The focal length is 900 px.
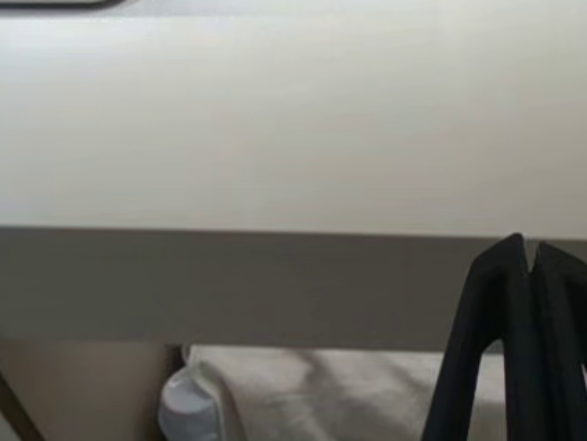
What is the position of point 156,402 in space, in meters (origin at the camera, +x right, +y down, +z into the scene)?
(-0.120, 0.166, 0.835)

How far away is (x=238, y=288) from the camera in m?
0.508

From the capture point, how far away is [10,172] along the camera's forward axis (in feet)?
1.792

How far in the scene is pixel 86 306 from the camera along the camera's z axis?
548mm

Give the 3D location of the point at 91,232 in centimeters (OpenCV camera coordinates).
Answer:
(-10.3, 0.8, 50.1)

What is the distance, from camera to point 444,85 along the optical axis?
0.550m

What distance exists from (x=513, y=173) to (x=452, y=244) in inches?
2.36

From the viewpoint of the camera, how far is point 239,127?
54.7 cm

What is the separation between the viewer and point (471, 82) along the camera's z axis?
549mm

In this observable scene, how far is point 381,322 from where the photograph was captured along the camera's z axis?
19.81 inches

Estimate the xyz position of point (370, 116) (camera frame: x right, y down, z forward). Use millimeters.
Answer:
(47, -60, 536)

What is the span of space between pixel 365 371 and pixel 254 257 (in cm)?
33.0

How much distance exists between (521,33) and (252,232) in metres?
0.235

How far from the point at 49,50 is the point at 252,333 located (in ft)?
0.807

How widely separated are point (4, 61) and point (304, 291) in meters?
0.276

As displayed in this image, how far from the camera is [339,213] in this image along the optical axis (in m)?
0.476

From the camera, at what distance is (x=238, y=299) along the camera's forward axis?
0.513m
